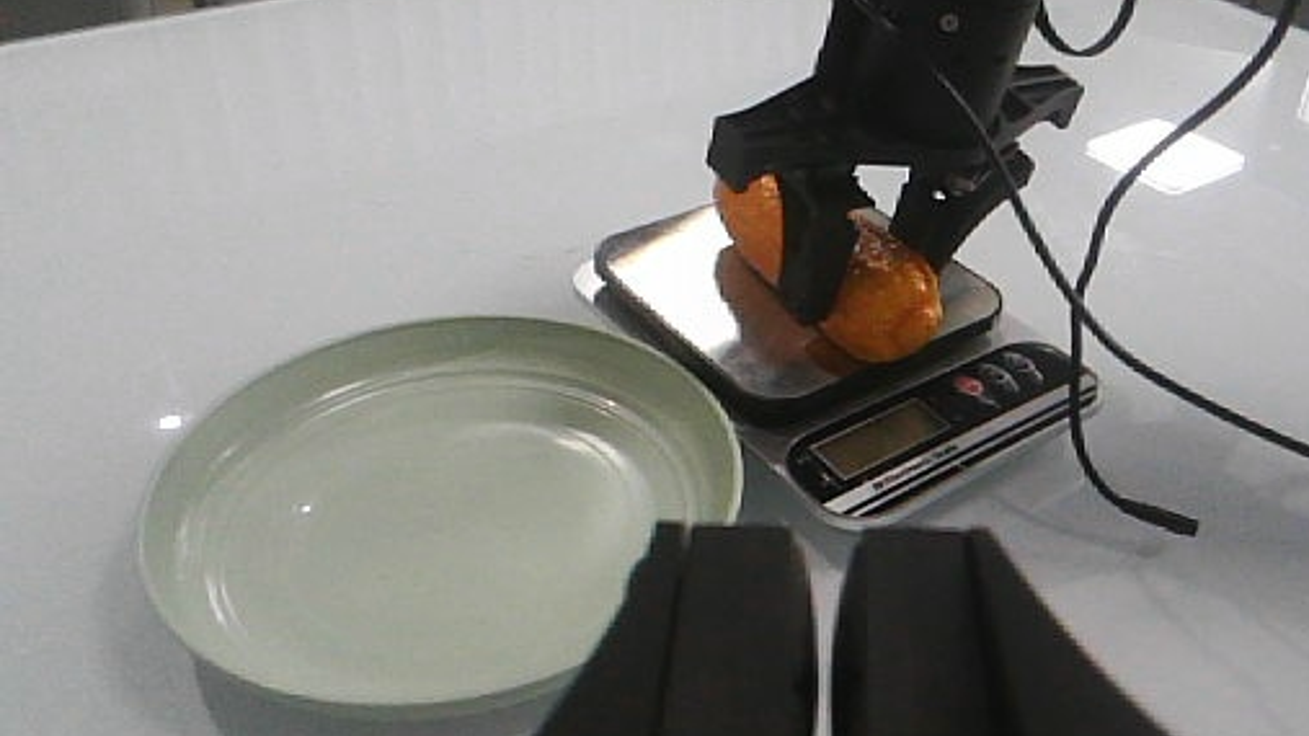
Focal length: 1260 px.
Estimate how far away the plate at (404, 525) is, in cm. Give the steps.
Actual size ≈ 19.4 cm
Opposite edges: (143, 515), (734, 515)
Size in pixels = 734 - 143 = 591 px
Distance = focal length · actual size / size in pixels = 1260 · 19.4 / 591 = 41.4 cm
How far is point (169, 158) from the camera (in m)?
0.689
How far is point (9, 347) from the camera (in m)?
0.542
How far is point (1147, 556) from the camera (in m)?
0.476
